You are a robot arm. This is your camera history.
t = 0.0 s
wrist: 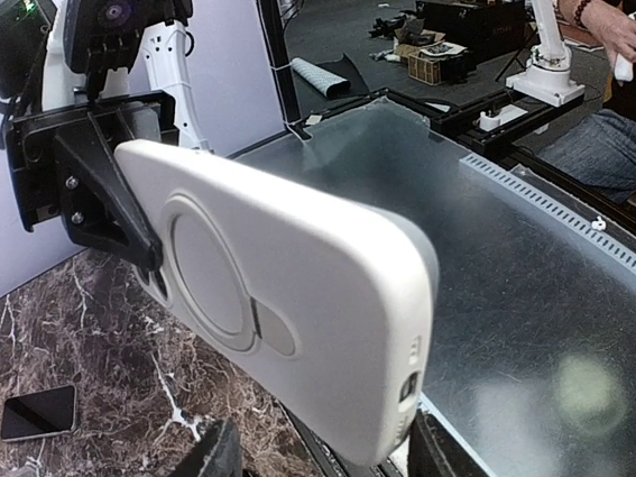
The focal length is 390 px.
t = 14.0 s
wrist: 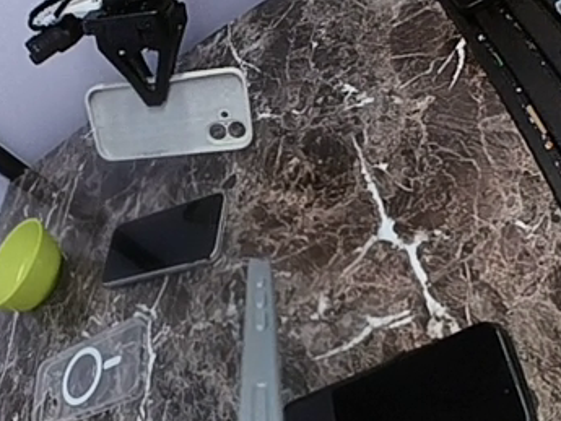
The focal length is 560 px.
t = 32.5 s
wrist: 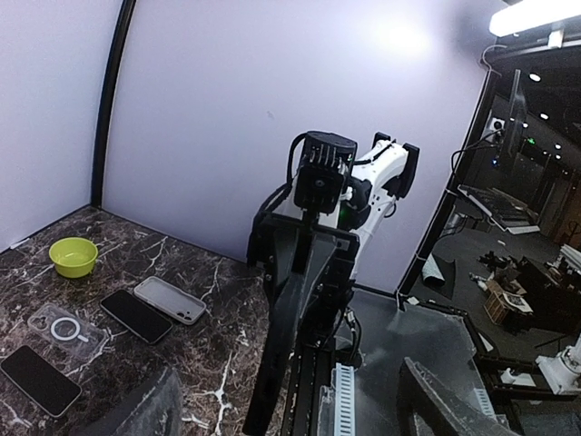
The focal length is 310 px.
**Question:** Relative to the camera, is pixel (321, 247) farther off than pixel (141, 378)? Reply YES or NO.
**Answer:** NO

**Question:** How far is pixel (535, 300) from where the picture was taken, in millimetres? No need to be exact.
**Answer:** 2479

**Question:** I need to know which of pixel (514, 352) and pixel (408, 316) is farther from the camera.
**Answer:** pixel (514, 352)

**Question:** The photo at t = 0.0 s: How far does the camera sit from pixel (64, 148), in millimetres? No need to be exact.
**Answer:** 146

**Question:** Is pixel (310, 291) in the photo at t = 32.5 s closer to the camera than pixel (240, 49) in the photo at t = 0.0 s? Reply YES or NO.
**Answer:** YES

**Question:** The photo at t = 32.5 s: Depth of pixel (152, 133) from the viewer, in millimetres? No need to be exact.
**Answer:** 827

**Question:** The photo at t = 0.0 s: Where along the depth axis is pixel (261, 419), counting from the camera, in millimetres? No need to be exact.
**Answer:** 373

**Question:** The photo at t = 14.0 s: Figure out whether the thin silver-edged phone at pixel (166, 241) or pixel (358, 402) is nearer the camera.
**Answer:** pixel (358, 402)

